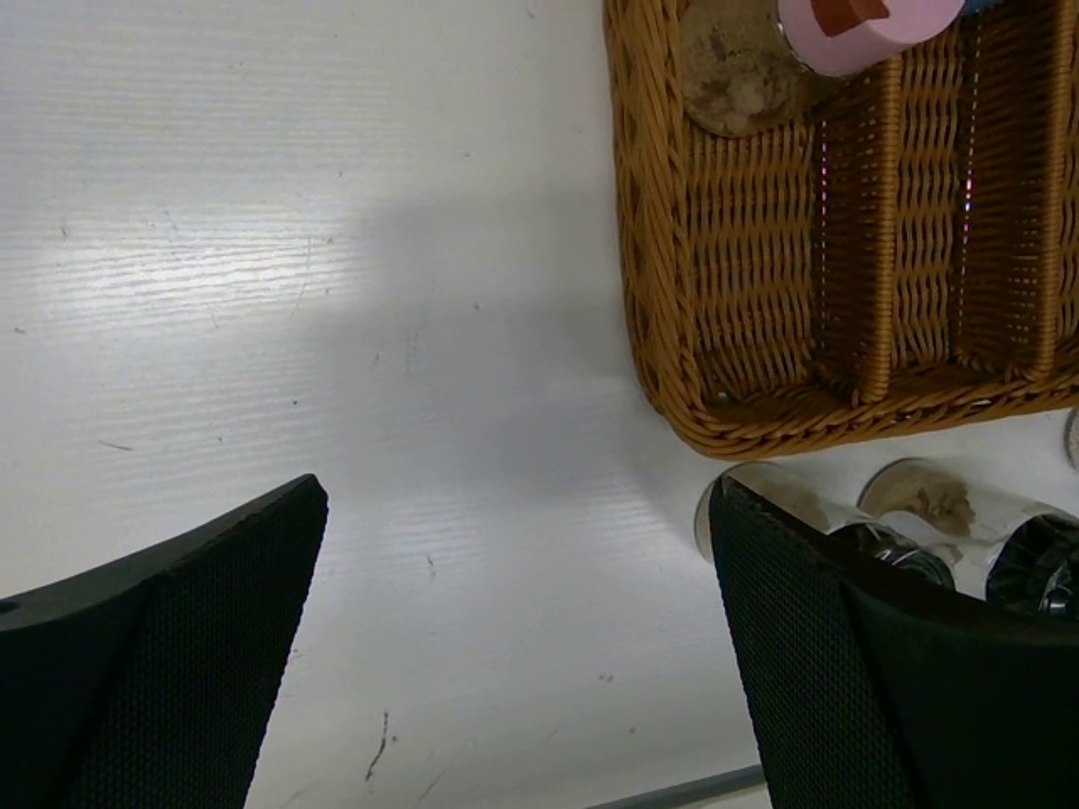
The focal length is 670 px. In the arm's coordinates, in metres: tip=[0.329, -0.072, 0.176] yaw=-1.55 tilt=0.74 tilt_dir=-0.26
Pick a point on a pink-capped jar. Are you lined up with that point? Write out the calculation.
Pink-capped jar: at (762, 59)
Spot straight below the gripper: (442, 386)
Offset right in the image ≈ 0.136 m
Offset up in the image ≈ 0.141 m
Image right, in the arm's axes = (cos(yaw), sin(yaw)) = (cos(-1.55), sin(-1.55)) = (0.021, -1.000)
Image up, in the arm's axes = (-sin(yaw), cos(yaw)) = (1.000, 0.021)
Move = offset right · image right + offset up · image up = 0.136 · (0.021, -1.000) + 0.141 · (1.000, 0.021) = (0.144, -0.133) m
Goal = tip + move = (0.329, -0.072) + (0.144, -0.133) = (0.473, -0.205) m
Distance to move = √(0.144² + (-0.133)²) = 0.196 m
Lined up (within 0.02 m)? 0.196 ≥ 0.02, so no
